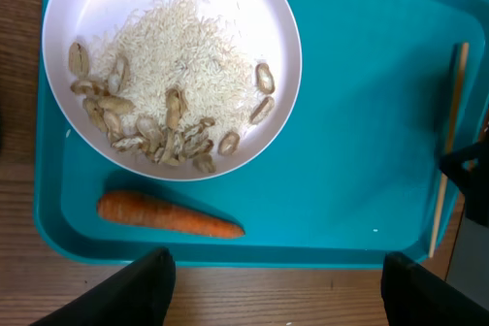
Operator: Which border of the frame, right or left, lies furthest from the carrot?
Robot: Right.
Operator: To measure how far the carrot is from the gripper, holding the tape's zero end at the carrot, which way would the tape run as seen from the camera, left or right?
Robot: Right.
